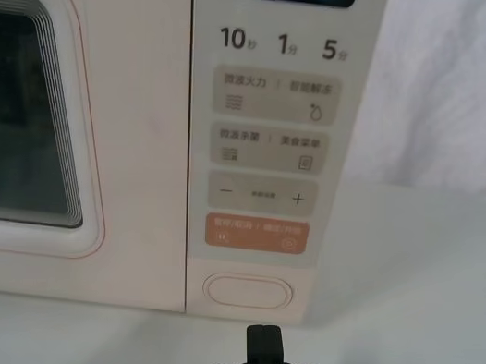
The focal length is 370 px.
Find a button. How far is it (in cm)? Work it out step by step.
Location: (248, 291)
Edge pixels: (204, 287), (291, 294)
Size in pixels = sqrt((291 - 204)**2 + (294 - 287)**2) = 87 px
Physical size ~ 5.6 cm
Depth = focal length * physical size / size in pixels = 370 * 5.6 / 87 = 23.8 cm
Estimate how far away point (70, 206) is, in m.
0.210
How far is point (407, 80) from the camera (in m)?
0.485
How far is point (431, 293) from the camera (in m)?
0.312
